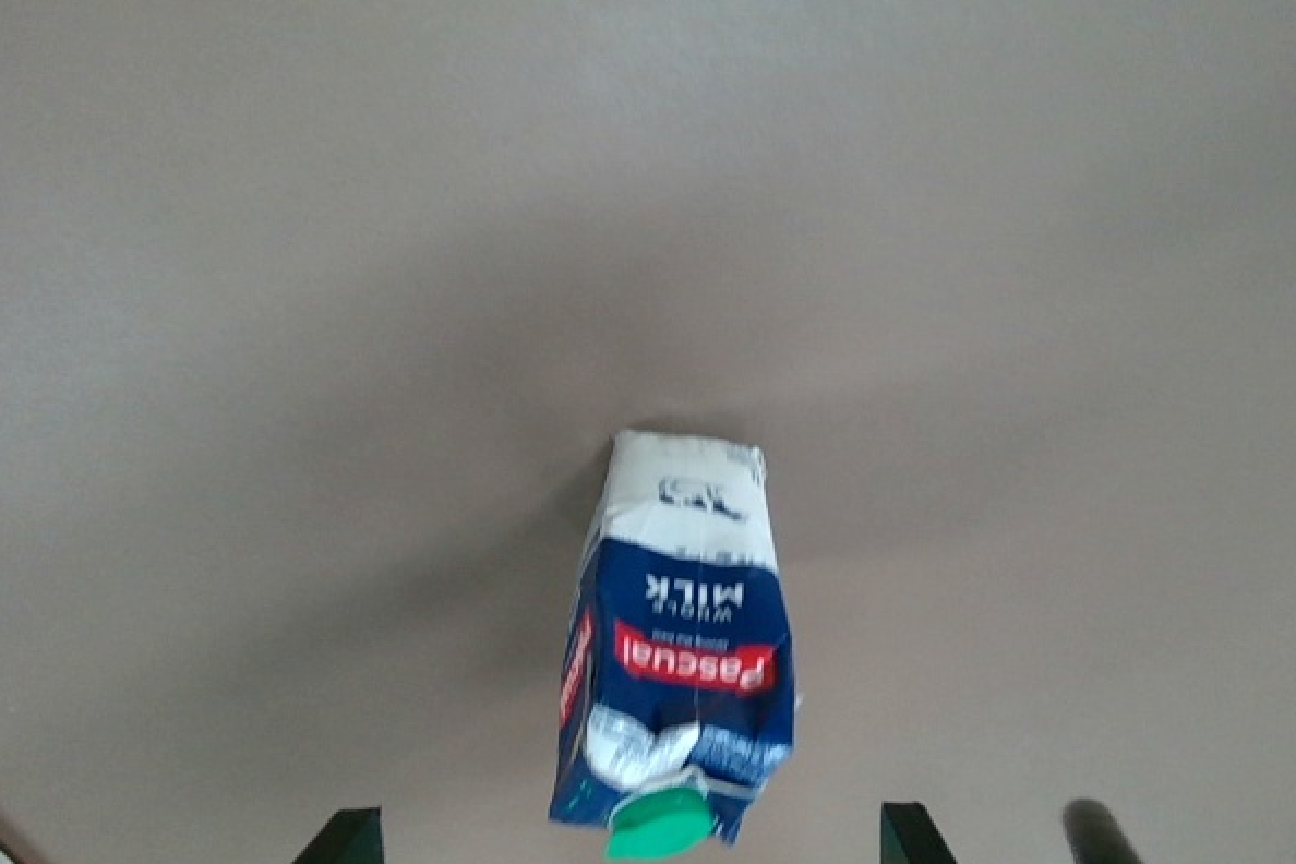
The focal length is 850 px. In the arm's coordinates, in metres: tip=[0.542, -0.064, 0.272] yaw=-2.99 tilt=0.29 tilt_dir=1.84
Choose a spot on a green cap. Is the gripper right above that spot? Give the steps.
Green cap: pixel (666, 823)
Going straight down, the gripper lands at: (639, 413)
Gap right in the image ≈ 0.007 m
Gap up in the image ≈ -0.072 m
Image right, in the arm's axes = (cos(yaw), sin(yaw)) = (cos(-2.99), sin(-2.99)) = (-0.989, -0.151)
Image up, in the arm's axes = (-sin(yaw), cos(yaw)) = (0.151, -0.989)
Move = gap right · image right + gap up · image up = 0.007 · (-0.989, -0.151) + (-0.072) · (0.151, -0.989) = (-0.018, 0.070) m
New position = tip + move = (0.542, -0.064) + (-0.018, 0.070) = (0.524, 0.006) m
Distance to move = √((-0.018)² + 0.070²) = 0.072 m
Lined up (within 0.02 m)? 0.072 ≥ 0.02, so no
